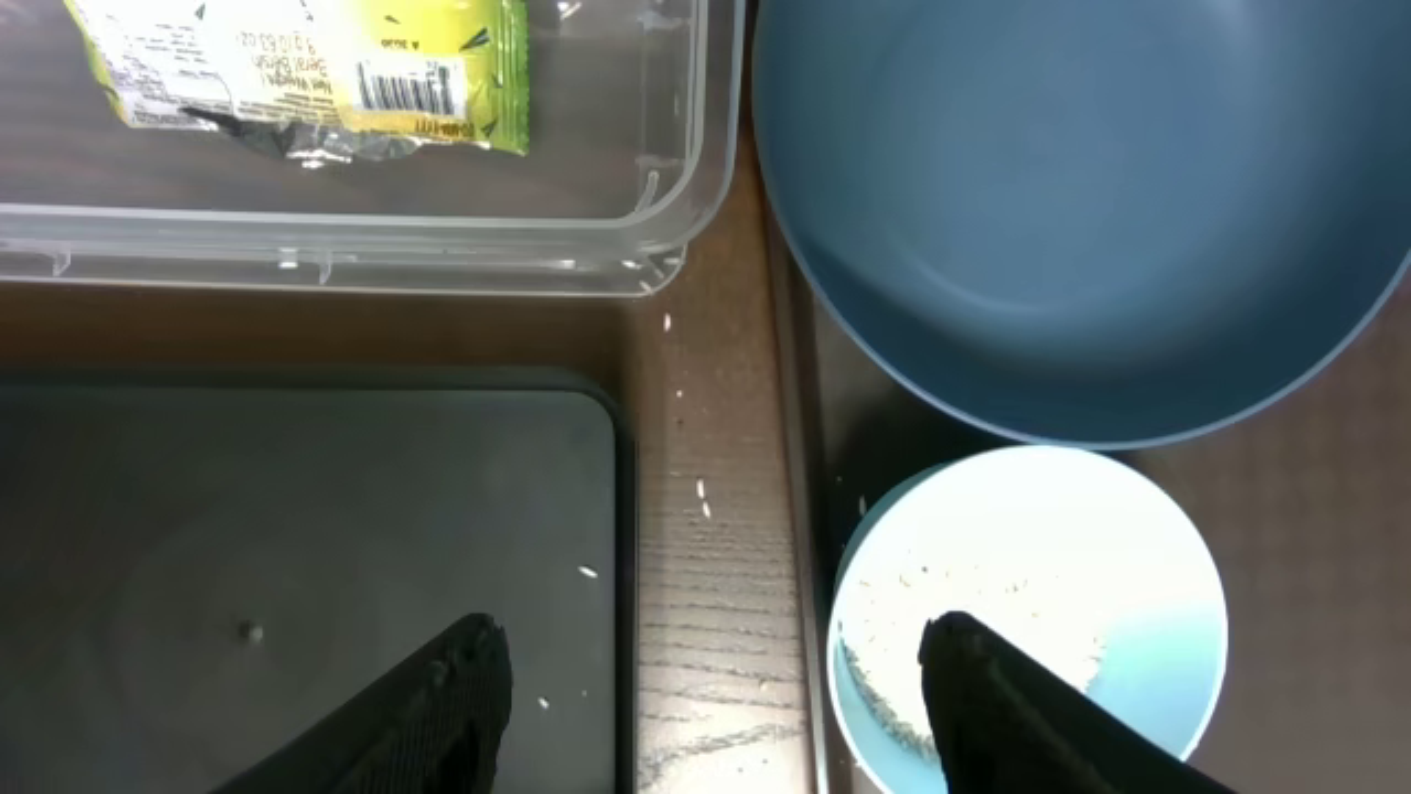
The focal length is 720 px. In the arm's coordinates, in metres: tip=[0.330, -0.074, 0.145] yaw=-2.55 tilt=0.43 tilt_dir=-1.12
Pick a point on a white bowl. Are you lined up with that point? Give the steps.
White bowl: pixel (1021, 510)
Spot straight below the gripper: (677, 479)
Gap right in the picture ~ 0.115 m
Gap up in the picture ~ -0.007 m
Picture right, in the arm's axes = (cos(yaw), sin(yaw)) = (cos(-2.55), sin(-2.55)) = (-0.830, -0.558)
Picture up, in the arm's axes = (-sin(yaw), cos(yaw)) = (0.558, -0.830)
Move = gap right * picture right + gap up * picture up = 0.115 * (-0.830, -0.558) + (-0.007) * (0.558, -0.830) = (-0.099, -0.058) m
Target = tip + move = (0.330, -0.074) + (-0.099, -0.058) = (0.231, -0.132) m
Distance to move = sqrt((-0.099)**2 + (-0.058)**2) = 0.115 m
Lined up (within 0.02 m)? 0.115 >= 0.02, so no
